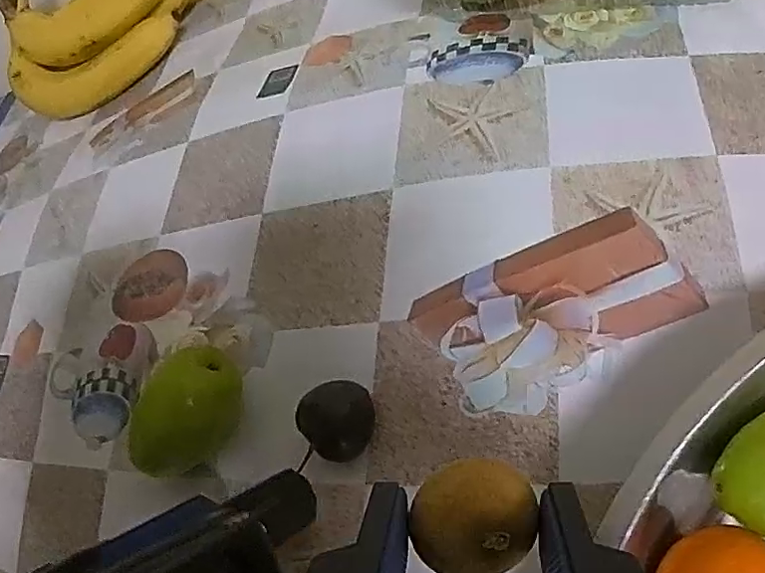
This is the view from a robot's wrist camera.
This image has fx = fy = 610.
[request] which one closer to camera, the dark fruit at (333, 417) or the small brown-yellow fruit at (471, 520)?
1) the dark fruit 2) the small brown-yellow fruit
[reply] 2
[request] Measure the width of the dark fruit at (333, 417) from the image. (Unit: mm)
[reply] 26 mm
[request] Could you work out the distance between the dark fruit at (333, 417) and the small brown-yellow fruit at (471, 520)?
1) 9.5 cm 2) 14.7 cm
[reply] 1
